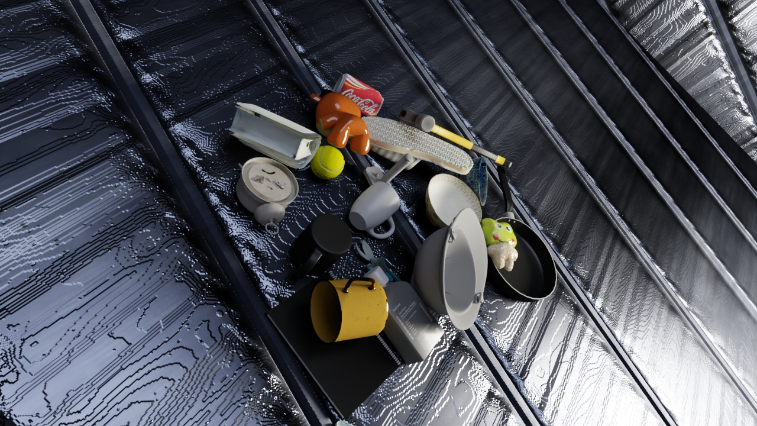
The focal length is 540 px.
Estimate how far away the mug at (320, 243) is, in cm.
92.5
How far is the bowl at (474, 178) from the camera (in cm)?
126.3
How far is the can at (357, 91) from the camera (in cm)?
121.0
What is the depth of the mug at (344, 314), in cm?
86.9
